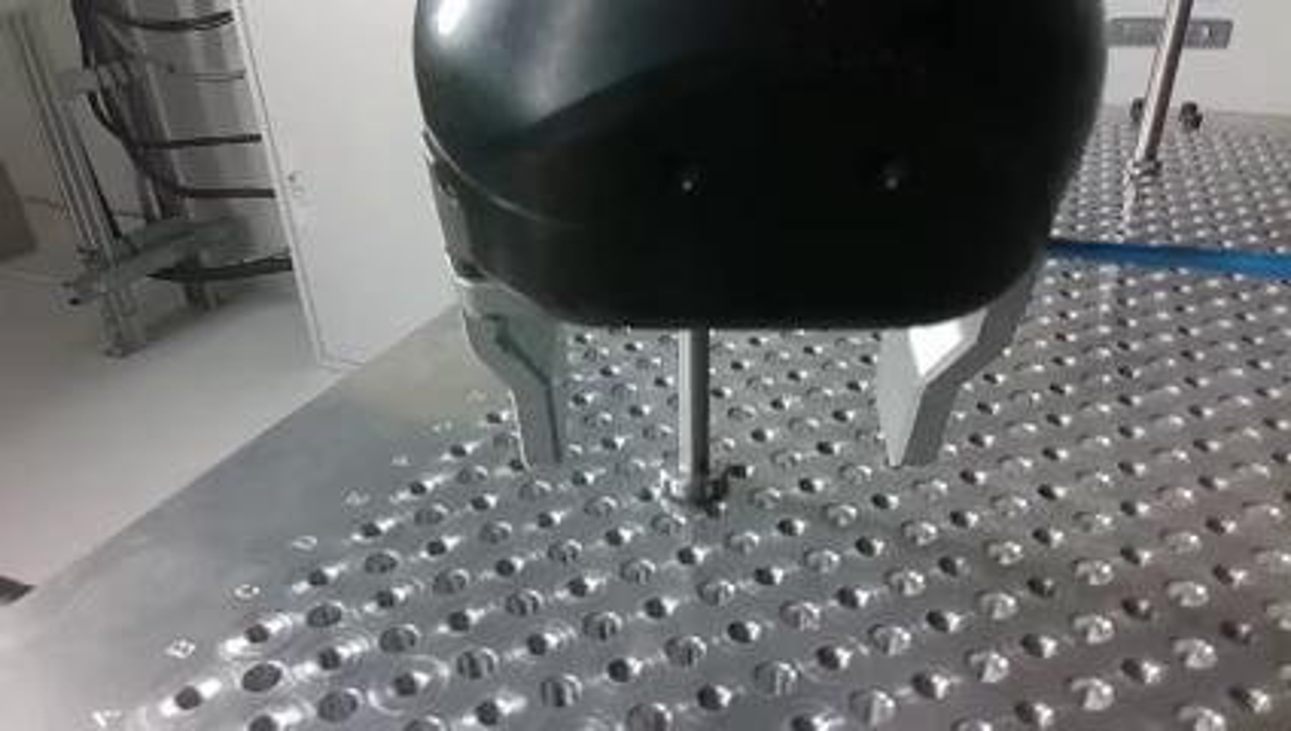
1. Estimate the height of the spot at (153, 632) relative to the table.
0.0 inches.
